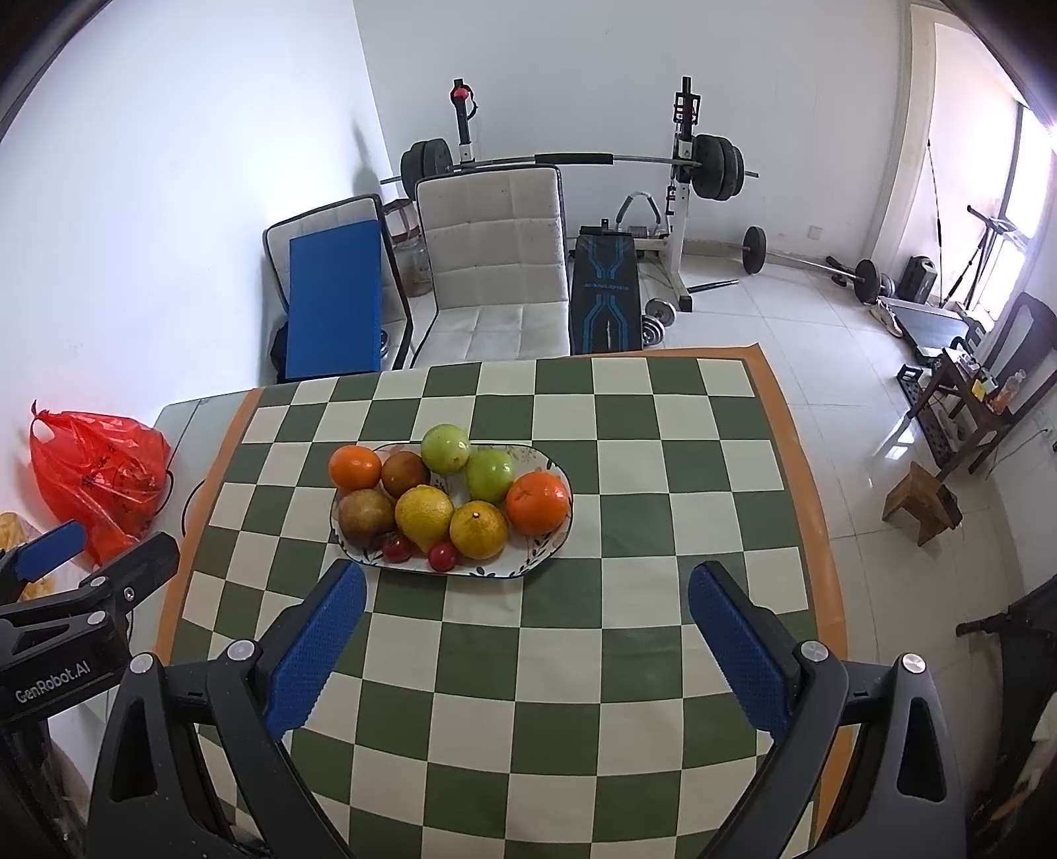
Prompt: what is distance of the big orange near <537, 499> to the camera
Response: 38 cm

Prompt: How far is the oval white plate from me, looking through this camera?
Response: 40 cm

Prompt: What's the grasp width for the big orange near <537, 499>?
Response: 6 cm

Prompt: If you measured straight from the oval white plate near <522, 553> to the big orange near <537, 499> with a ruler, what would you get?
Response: 6 cm

